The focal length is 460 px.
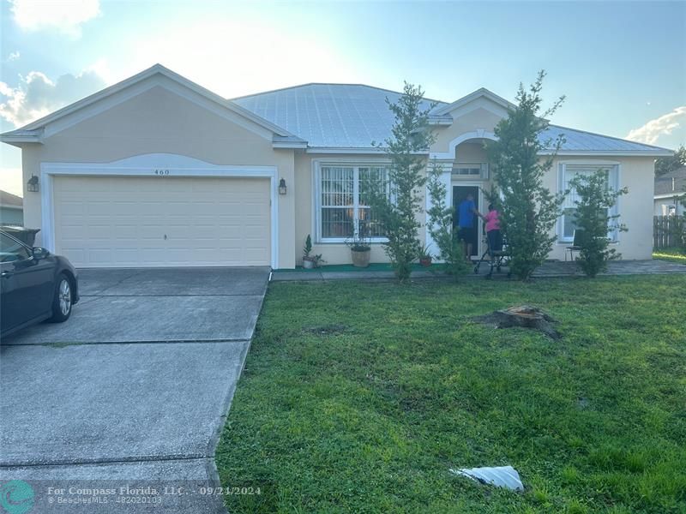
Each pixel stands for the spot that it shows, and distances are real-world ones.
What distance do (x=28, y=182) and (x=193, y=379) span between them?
899cm

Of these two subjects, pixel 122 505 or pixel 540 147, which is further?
pixel 540 147

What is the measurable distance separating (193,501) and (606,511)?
2.20m

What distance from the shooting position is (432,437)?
10.4 ft

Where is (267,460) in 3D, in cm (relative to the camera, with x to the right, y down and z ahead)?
(-47, 127, 288)

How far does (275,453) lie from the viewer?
2953mm

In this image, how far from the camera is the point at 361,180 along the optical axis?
12.2 metres

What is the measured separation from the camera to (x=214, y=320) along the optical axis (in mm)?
6289

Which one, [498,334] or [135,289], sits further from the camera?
[135,289]

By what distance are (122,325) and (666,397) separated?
6.05 meters

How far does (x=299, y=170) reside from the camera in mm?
11891

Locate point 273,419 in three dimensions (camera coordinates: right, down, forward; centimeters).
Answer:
(-52, 120, 340)

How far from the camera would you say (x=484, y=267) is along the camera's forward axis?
40.1 feet

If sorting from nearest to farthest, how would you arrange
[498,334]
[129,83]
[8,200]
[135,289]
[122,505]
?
[122,505]
[498,334]
[135,289]
[129,83]
[8,200]

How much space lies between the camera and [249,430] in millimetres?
3242

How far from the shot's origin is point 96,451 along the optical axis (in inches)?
118

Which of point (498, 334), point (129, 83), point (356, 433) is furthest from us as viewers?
point (129, 83)

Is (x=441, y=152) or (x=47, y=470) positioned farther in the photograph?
(x=441, y=152)

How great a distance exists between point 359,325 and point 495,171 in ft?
18.0

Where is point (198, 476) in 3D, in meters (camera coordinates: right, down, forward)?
(-0.85, 1.30, 2.72)

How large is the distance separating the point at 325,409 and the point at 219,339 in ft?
7.47

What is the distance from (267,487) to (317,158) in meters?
10.1

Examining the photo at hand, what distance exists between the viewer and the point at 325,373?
14.3 feet
